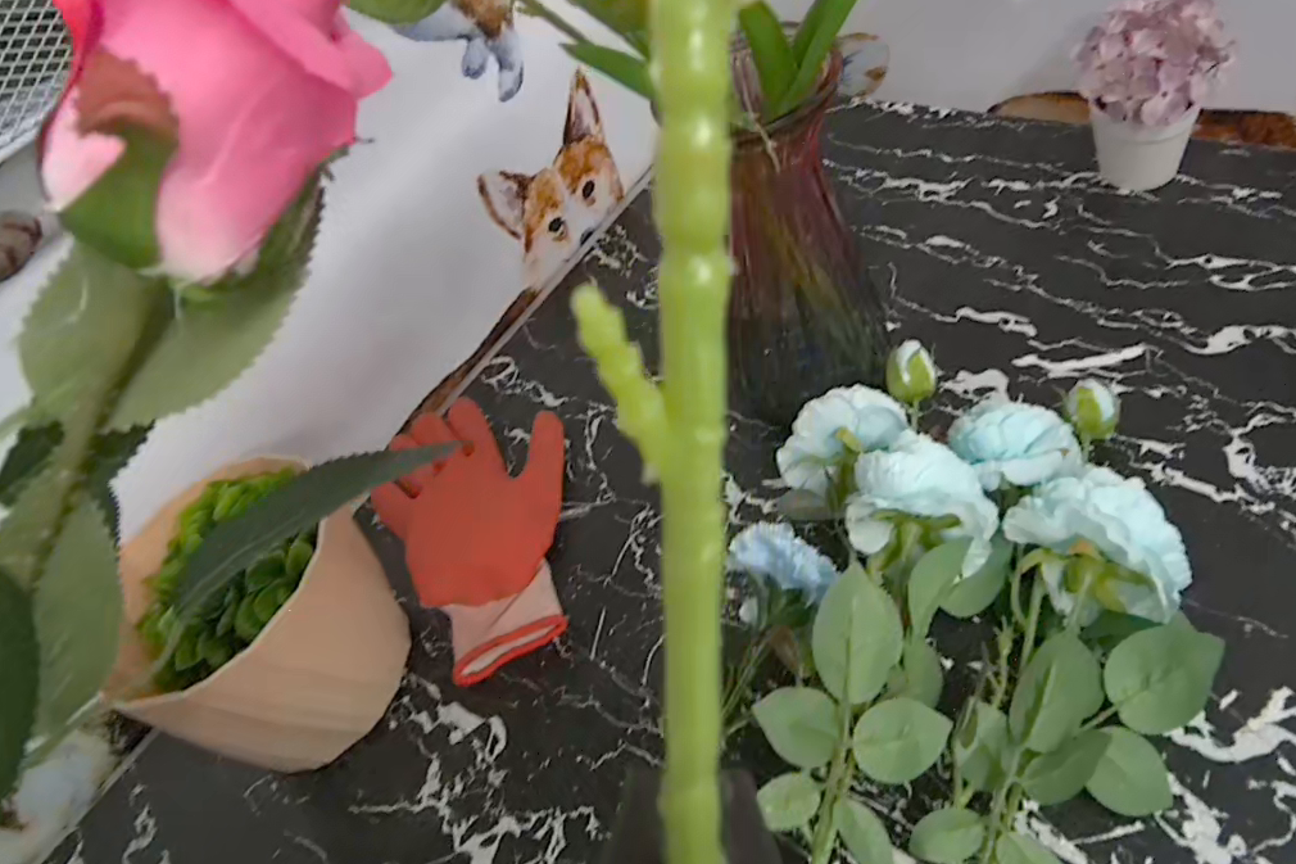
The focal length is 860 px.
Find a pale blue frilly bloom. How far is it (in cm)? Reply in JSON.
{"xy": [912, 479], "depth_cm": 40.8}
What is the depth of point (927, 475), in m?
0.41
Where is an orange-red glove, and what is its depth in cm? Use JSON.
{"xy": [467, 516], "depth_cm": 54.3}
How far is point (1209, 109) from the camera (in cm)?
65.7
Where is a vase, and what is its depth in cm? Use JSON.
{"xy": [810, 339], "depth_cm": 48.8}
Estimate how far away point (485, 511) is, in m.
0.54
